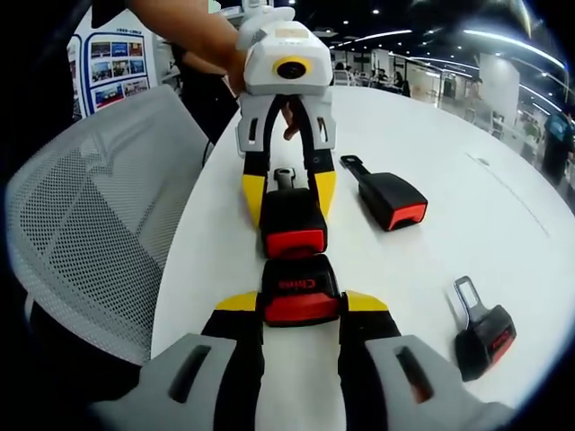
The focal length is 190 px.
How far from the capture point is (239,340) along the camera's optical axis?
0.06m

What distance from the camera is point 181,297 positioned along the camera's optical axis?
13.4 cm

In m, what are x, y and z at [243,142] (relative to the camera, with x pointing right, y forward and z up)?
(-0.047, 0.166, 0.065)

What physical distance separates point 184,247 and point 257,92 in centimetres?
17.3

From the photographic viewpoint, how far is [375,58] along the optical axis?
388.1 centimetres

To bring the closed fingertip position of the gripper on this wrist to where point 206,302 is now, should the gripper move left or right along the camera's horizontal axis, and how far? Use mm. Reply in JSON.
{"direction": "left", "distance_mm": 76}

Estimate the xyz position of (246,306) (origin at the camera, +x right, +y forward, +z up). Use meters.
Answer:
(-0.025, 0.089, -0.049)

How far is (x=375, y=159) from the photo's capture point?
11.48 inches

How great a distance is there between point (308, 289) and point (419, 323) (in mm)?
92

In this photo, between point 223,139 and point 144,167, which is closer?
point 144,167

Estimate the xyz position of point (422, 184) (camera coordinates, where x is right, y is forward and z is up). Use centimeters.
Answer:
(18.8, 23.0, 4.0)

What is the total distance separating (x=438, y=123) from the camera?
52.5 cm

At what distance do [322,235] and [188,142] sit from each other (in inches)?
13.21

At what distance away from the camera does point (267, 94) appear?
156mm

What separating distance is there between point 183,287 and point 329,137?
0.20 meters

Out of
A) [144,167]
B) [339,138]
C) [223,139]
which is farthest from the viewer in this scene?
[223,139]

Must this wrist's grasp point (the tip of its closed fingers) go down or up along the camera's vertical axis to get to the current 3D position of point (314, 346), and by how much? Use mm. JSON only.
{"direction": "down", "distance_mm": 28}

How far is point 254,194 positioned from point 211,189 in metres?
0.12

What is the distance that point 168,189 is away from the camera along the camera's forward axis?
0.25m

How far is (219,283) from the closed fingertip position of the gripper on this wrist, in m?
0.07

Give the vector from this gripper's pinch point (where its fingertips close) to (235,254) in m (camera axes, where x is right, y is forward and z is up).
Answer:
(-0.058, 0.043, 0.022)

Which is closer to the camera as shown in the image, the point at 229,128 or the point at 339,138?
the point at 339,138

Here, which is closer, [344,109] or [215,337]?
[215,337]

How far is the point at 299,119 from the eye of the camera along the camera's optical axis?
18.0 cm

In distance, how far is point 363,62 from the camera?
4.11 meters

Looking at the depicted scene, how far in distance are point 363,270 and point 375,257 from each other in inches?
0.73

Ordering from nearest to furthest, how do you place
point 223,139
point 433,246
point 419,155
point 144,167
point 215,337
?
point 215,337 < point 433,246 < point 144,167 < point 419,155 < point 223,139
